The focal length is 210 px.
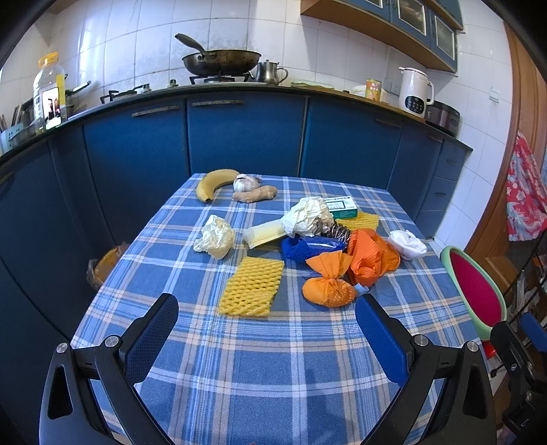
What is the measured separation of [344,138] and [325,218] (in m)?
0.572

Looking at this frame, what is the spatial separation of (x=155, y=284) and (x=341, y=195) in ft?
1.393

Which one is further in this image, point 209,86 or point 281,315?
point 209,86

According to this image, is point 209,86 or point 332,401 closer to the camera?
point 332,401

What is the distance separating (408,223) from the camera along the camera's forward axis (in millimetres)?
399

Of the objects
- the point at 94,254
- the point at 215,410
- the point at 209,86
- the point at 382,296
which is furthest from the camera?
the point at 94,254

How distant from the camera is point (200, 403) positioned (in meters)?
0.134

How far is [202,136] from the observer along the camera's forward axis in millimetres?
584

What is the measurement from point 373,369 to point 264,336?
0.403ft

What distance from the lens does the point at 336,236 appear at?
0.291m

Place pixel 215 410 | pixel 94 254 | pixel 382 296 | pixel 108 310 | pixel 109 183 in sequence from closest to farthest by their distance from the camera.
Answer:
pixel 215 410
pixel 108 310
pixel 382 296
pixel 109 183
pixel 94 254

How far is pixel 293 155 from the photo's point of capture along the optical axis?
2.277 ft

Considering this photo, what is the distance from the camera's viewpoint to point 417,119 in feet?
2.172

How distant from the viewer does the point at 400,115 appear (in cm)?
65.5

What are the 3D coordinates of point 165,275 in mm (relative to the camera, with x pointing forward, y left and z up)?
(253, 137, -55)

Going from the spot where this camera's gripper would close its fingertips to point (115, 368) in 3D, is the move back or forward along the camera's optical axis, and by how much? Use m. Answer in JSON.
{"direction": "back", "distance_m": 0.084}

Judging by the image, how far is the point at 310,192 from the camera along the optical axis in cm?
46.5

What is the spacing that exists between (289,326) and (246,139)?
1.912 feet

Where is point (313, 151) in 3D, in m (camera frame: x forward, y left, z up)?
(0.698, -0.158, 0.292)

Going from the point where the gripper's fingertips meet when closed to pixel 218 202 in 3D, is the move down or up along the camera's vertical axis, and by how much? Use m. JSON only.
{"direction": "up", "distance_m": 0.098}

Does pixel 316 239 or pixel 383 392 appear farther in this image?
pixel 316 239

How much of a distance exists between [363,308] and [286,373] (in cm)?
11.9

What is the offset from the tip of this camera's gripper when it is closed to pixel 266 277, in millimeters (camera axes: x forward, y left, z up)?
(114, 2, -16)

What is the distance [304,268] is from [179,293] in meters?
0.166

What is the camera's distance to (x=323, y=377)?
163 millimetres

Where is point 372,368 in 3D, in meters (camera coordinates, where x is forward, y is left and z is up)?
(0.166, -0.107, -0.139)

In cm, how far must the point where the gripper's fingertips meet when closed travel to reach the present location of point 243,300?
9.9
